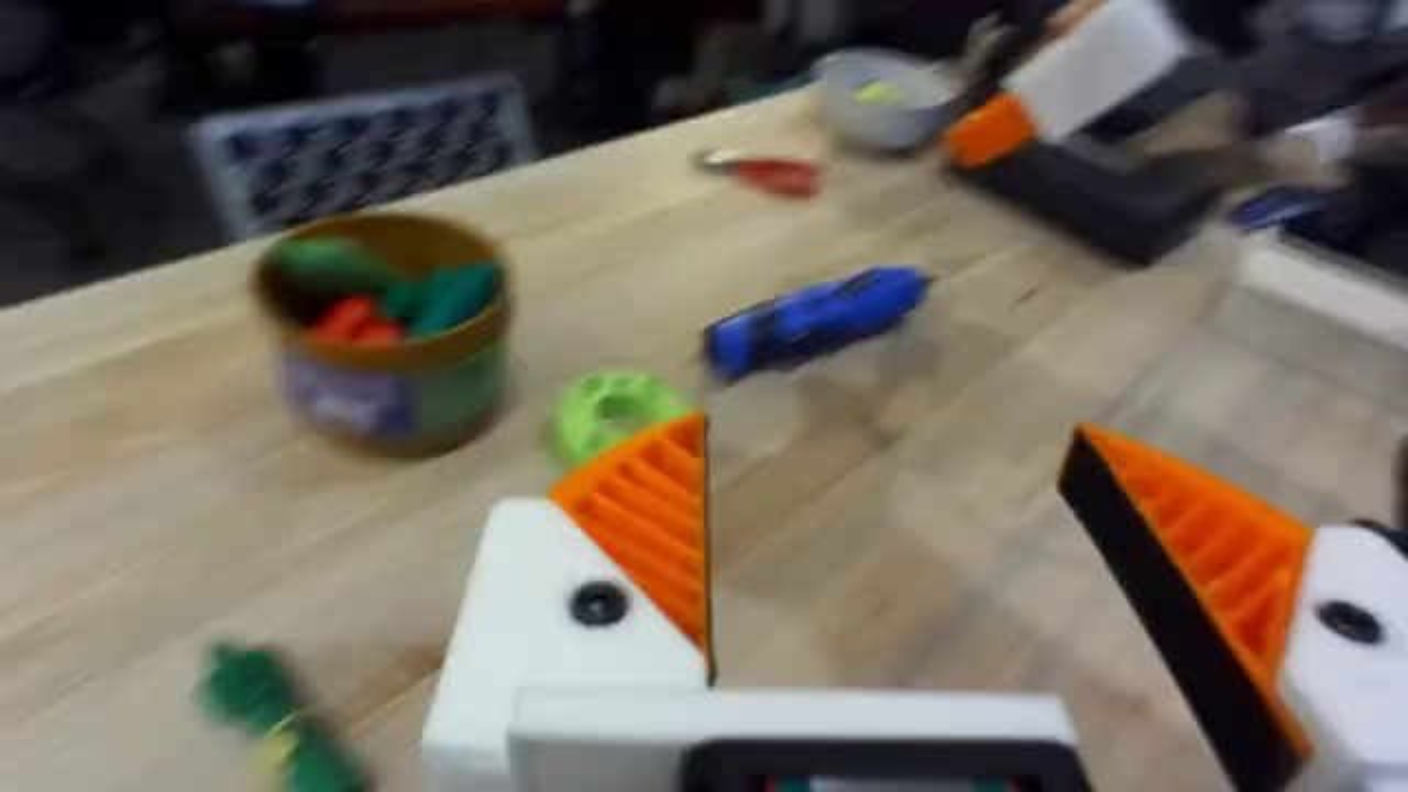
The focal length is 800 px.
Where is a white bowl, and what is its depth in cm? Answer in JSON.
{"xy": [896, 124], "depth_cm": 85.0}
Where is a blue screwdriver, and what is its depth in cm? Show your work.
Position in the image: (815, 320)
Edges: (807, 286), (830, 351)
Apparent size = √((830 - 807)² + (351 - 286)²) = 69 px
Real size ≈ 5.1 cm
Depth = focal length · real size / apparent size = 800 · 5.1 / 69 = 59.1 cm
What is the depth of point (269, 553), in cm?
42.7
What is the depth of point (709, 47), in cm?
241.0
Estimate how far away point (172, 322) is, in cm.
55.1
